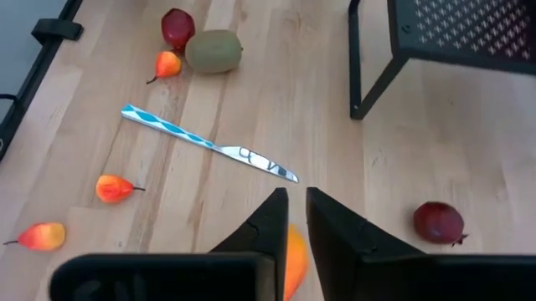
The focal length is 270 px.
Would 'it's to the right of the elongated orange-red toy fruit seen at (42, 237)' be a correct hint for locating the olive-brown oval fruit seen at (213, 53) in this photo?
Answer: Yes
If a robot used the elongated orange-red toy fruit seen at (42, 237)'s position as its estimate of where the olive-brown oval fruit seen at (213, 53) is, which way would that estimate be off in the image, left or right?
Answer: Left
